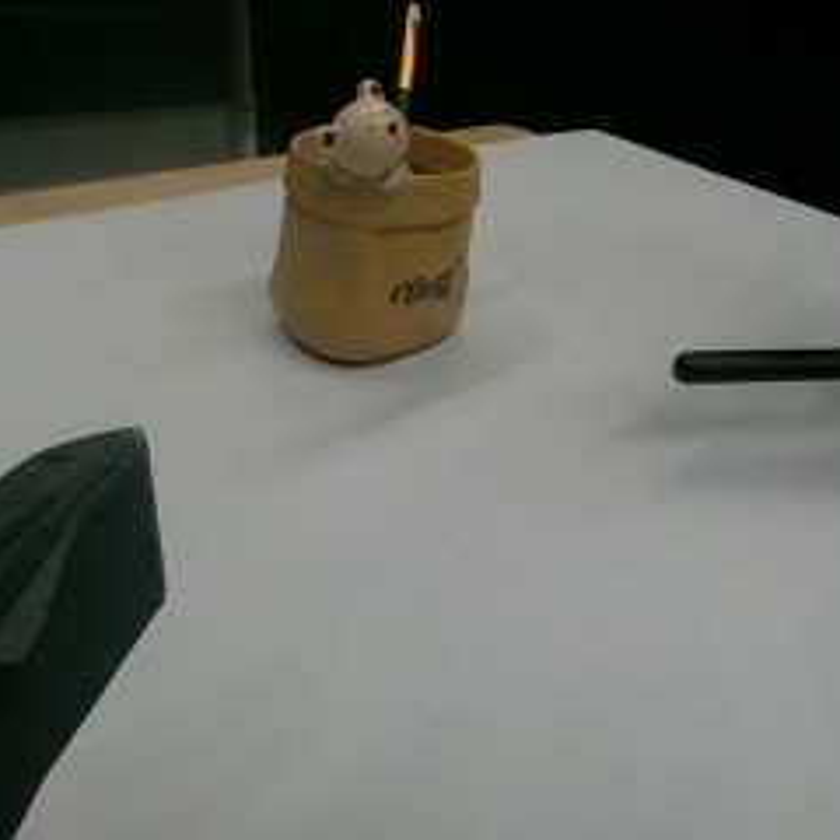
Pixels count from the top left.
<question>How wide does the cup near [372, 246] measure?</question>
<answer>Probably around 73 millimetres.</answer>
